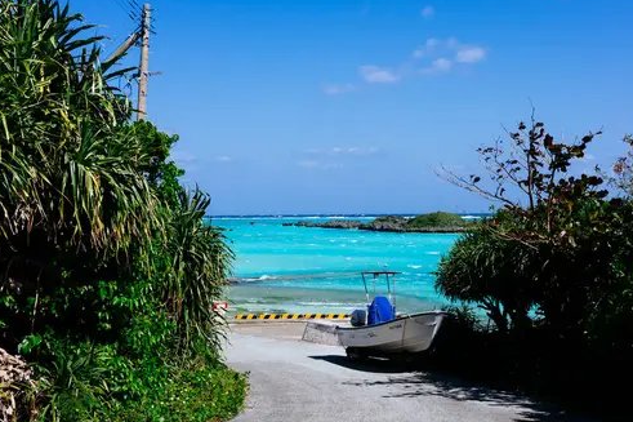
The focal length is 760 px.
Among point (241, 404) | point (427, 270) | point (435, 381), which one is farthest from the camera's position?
point (427, 270)

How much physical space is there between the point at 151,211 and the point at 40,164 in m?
1.38

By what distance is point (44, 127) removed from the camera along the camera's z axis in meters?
8.65

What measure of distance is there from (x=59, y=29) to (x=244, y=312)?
26.6m

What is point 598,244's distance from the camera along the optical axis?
41.9 feet

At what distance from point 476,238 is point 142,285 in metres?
8.37

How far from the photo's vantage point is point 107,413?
357 inches

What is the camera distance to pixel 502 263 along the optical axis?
1490 centimetres

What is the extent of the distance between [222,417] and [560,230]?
6.53 metres

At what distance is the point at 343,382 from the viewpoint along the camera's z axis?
1498 centimetres

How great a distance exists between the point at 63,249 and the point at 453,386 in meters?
8.26

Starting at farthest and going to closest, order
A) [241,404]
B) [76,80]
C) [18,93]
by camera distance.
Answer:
[241,404], [76,80], [18,93]

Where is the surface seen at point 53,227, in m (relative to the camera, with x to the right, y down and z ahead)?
(-3.06, 0.20, 8.88)

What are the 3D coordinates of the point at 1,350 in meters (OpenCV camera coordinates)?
(-3.59, 1.59, 8.70)

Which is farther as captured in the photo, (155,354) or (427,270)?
(427,270)

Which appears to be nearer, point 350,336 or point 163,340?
point 163,340

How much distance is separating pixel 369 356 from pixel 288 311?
19287 millimetres

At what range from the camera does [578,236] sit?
13.1 metres

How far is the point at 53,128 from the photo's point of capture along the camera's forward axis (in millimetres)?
8860

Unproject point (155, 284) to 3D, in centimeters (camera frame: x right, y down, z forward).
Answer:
(-224, 102, 1060)

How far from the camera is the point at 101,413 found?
906cm

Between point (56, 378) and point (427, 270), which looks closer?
point (56, 378)

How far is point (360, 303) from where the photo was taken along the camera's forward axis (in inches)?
1631
